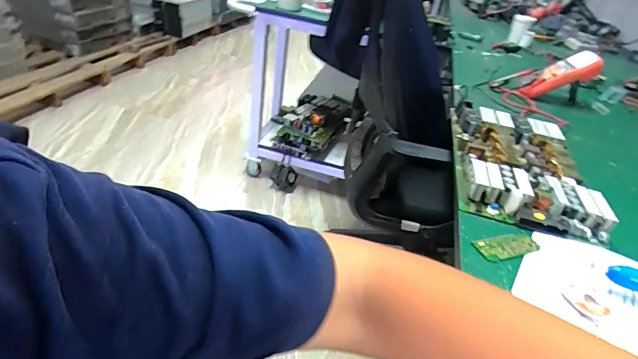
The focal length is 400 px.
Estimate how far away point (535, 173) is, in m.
0.643
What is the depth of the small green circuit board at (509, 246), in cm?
48.9
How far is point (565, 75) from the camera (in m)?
0.967
